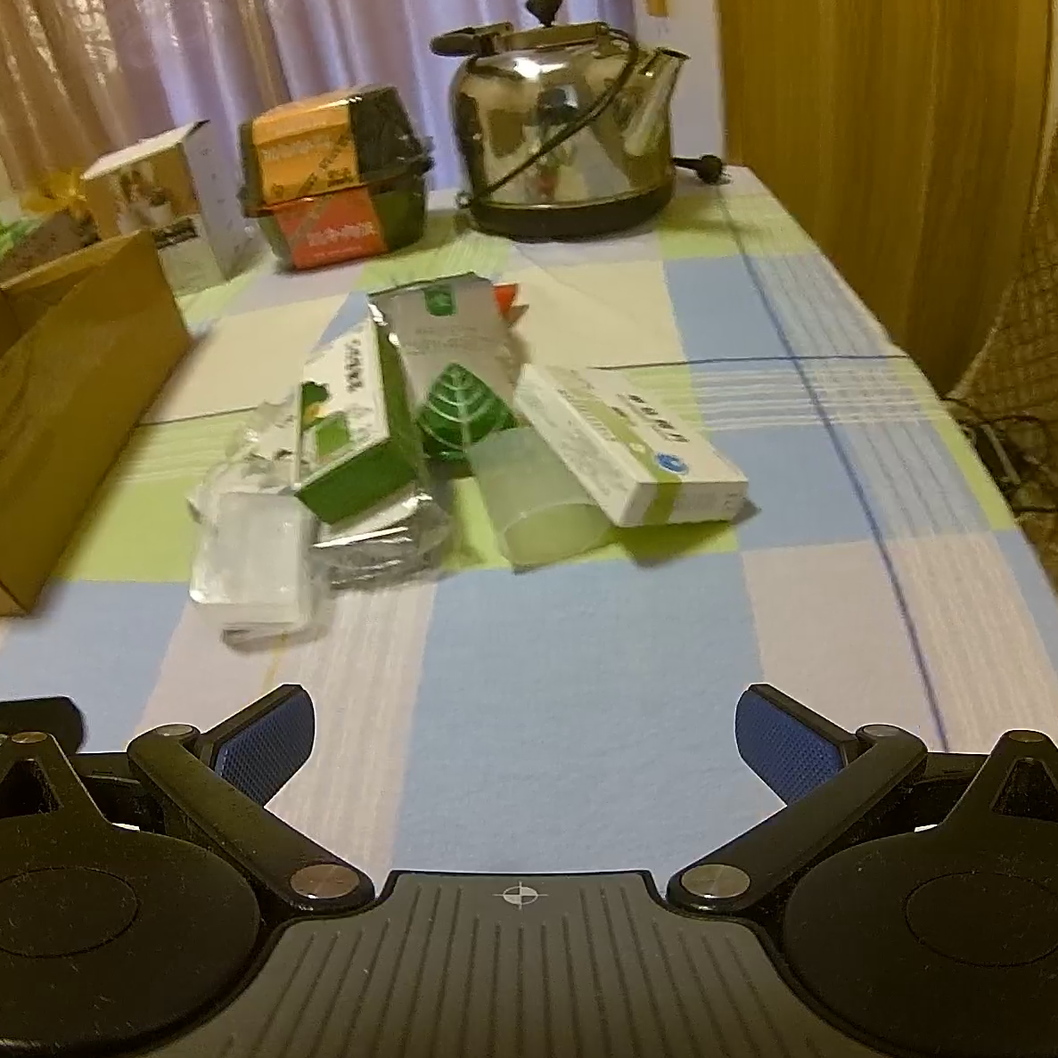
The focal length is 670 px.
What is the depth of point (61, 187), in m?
1.211
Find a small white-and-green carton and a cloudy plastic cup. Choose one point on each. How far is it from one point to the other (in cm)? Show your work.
Small white-and-green carton: pixel (652, 470), depth ≈ 28.8 cm
Cloudy plastic cup: pixel (543, 513), depth ≈ 30.2 cm
Gap across the image ≈ 5.1 cm
Depth gap = 30.2 − 28.8 = 1.4 cm
Distance = √(gap across the image² + depth gap²) = √(5.1² + 1.4²) = 5.3 cm
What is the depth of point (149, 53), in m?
1.175
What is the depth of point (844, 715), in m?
0.238
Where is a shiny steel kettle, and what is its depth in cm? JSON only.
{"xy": [557, 111], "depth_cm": 51.0}
